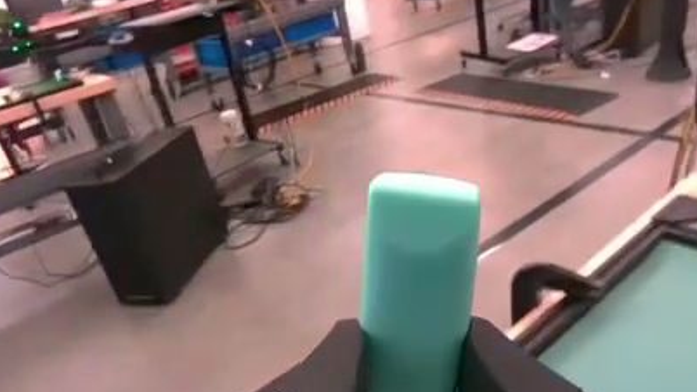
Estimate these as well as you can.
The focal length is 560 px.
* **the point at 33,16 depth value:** 305 cm.
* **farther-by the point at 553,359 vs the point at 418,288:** 36 cm.
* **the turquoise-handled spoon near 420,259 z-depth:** 10 cm.
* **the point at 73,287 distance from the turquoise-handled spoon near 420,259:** 289 cm.
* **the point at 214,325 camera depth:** 212 cm.
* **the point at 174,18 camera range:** 293 cm.
